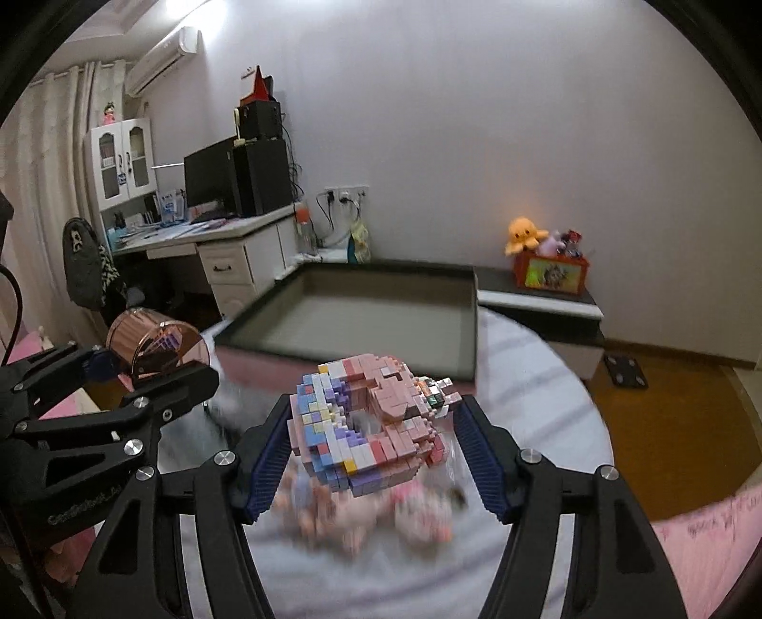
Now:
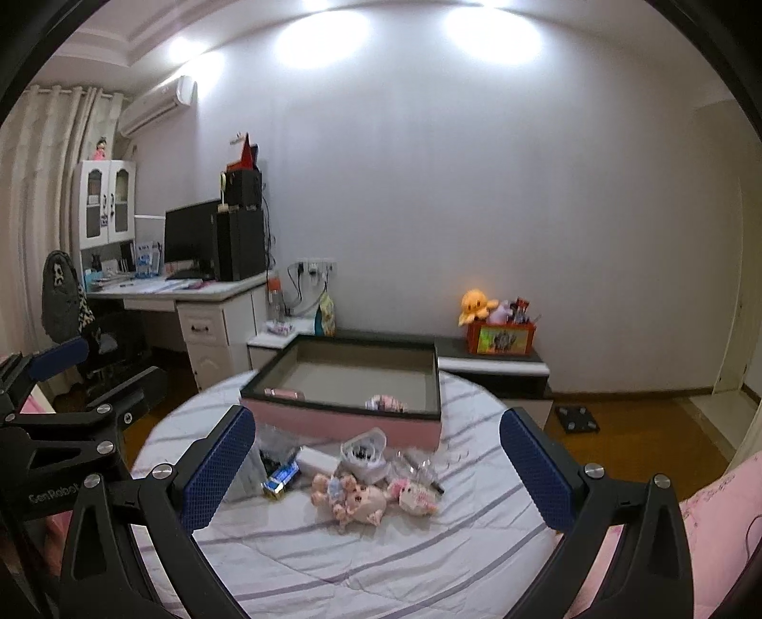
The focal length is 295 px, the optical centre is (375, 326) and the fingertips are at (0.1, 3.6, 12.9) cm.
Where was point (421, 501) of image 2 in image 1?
[426, 523]
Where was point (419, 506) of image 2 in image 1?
[422, 530]
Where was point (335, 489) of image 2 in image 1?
[298, 493]
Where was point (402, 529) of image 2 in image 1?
[395, 557]
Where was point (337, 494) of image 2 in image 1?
[302, 500]
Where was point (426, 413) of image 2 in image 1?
[456, 371]
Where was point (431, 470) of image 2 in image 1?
[454, 465]
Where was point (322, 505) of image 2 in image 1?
[287, 513]
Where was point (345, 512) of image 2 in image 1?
[313, 528]
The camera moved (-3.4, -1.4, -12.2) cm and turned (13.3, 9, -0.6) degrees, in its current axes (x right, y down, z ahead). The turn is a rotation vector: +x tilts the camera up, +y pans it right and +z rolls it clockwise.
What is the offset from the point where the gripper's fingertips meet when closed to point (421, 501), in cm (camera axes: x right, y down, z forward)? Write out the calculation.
Same point in image 1: (426, 523)
Lens distortion: large, but it mostly cancels out here
Without the rotation = (426, 523) rotated by (-13.3, -9, 0.6) degrees = (382, 638)
Parallax in y = 638 - 501 = 137 px
Pixels from centre = 638 - 326 = 312 px
Depth = (focal length * move down - pixels from centre * move ahead) / parallax = (295 * (-1.4) - 312 * (-12.2)) / 137 = (-413 - (-3806.4)) / 137 = 3393.4 / 137 = 24.8 cm
Right of the camera ≈ 4.5 cm
Down from the camera ≈ 17.1 cm
Offset = (right, down, depth) - fingertips = (4.5, 17.1, 24.8) - (0.1, 3.6, 12.9) = (4.4, 13.5, 11.9) cm
Between the fingers? no
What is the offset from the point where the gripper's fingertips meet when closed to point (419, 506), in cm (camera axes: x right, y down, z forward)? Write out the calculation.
Same point in image 1: (422, 530)
Lens distortion: large, but it mostly cancels out here
Without the rotation = (422, 530) rotated by (-13.3, -9, 0.6) degrees = (377, 649)
Parallax in y = 649 - 506 = 143 px
Pixels from centre = 649 - 326 = 323 px
Depth = (focal length * move down - pixels from centre * move ahead) / parallax = (295 * (-1.4) - 323 * (-12.2)) / 143 = (-413 - (-3940.6)) / 143 = 3527.6 / 143 = 24.7 cm
Right of the camera ≈ 4.3 cm
Down from the camera ≈ 17.6 cm
Offset = (right, down, depth) - fingertips = (4.3, 17.6, 24.7) - (0.1, 3.6, 12.9) = (4.2, 14.0, 11.8) cm
Between the fingers? no
